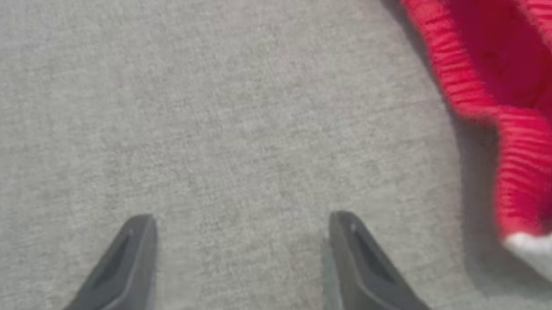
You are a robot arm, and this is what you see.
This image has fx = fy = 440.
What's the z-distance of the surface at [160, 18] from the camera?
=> 14.2 centimeters
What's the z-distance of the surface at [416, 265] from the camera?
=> 10.8 centimeters
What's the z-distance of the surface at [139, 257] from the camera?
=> 8.4 centimeters
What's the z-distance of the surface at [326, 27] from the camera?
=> 14.6 centimeters
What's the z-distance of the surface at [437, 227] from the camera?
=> 11.3 centimeters
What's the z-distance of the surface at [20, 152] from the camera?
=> 11.2 centimeters
